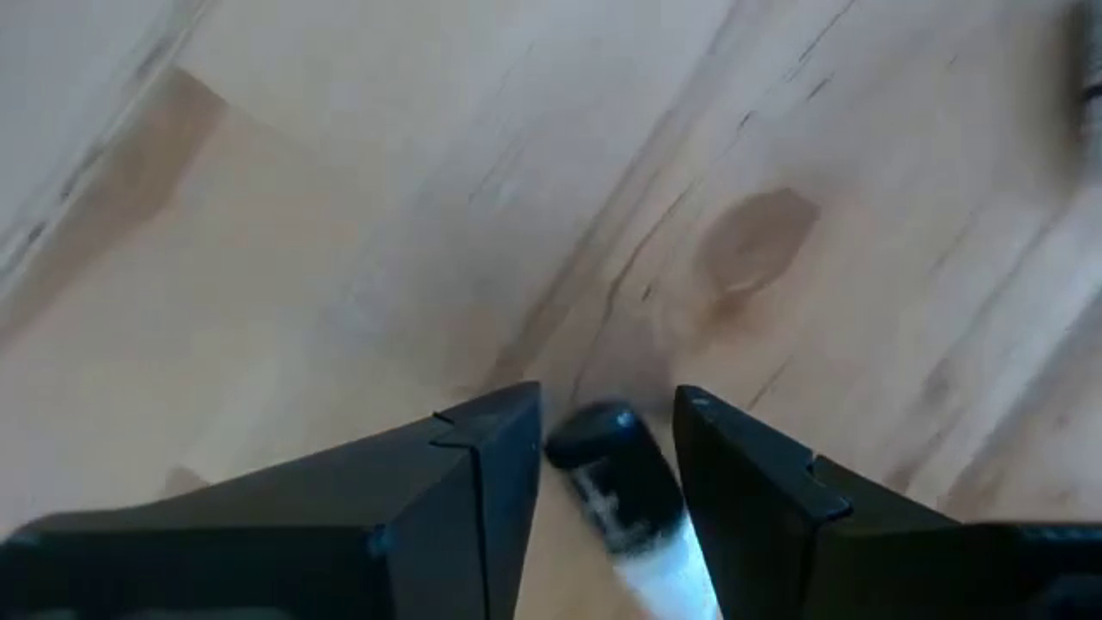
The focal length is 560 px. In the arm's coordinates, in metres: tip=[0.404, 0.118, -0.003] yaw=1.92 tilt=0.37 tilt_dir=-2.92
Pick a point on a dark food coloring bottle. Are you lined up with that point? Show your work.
Dark food coloring bottle: at (606, 477)
Going straight down, the gripper lands at: (616, 405)
Gap right in the image ≈ -0.003 m
Gap up in the image ≈ -0.013 m
Image right, in the arm's axes = (cos(yaw), sin(yaw)) = (cos(1.92), sin(1.92)) = (-0.342, 0.940)
Image up, in the arm's axes = (-sin(yaw), cos(yaw)) = (-0.940, -0.342)
Move = gap right × image right + gap up × image up = -0.003 × (-0.342, 0.940) + (-0.013) × (-0.940, -0.342) = (0.013, 0.002) m
Goal = tip + move = (0.404, 0.118) + (0.013, 0.002) = (0.417, 0.120) m
Distance to move = √(0.013² + 0.002²) = 0.013 m
Lined up (within 0.02 m)? 0.013 < 0.02, so yes
